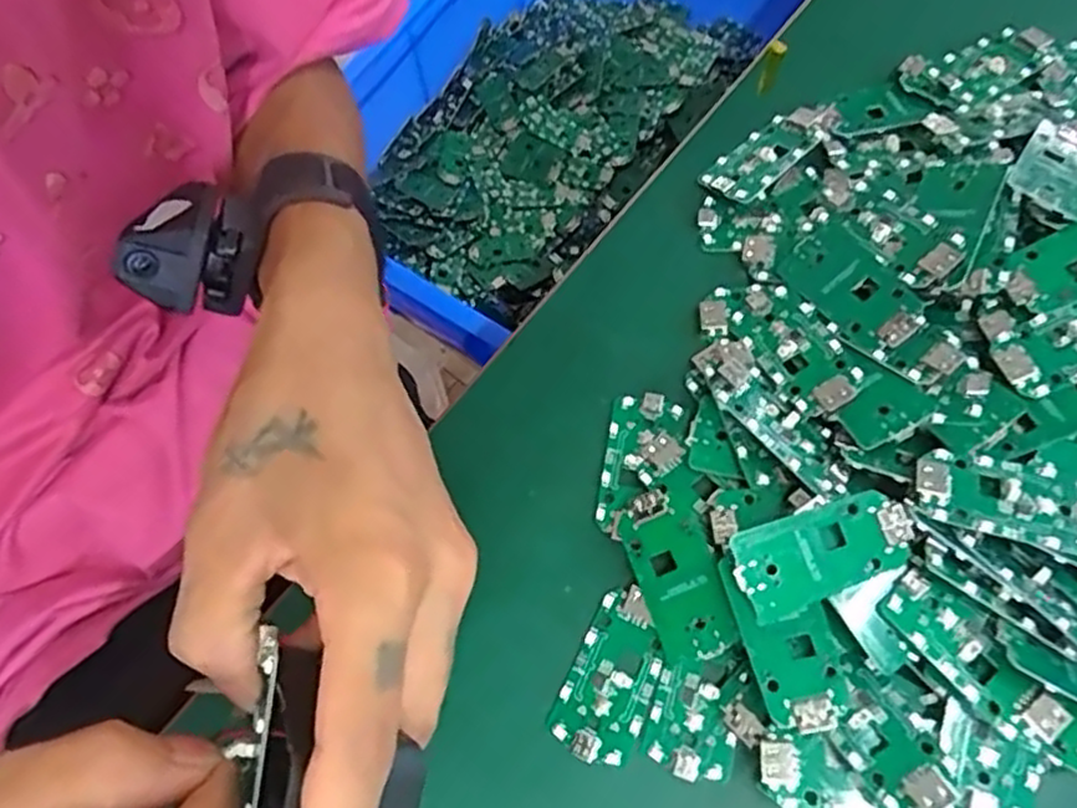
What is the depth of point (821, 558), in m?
0.275
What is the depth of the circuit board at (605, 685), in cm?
28.9
